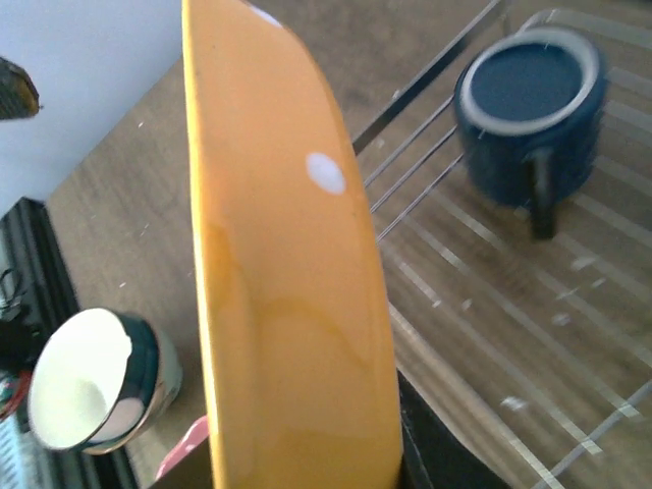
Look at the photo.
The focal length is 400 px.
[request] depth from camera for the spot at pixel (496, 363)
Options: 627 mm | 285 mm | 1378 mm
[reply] 285 mm
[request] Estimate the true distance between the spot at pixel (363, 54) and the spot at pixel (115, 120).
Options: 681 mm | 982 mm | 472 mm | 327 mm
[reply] 472 mm
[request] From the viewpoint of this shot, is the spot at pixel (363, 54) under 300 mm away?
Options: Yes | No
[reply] No
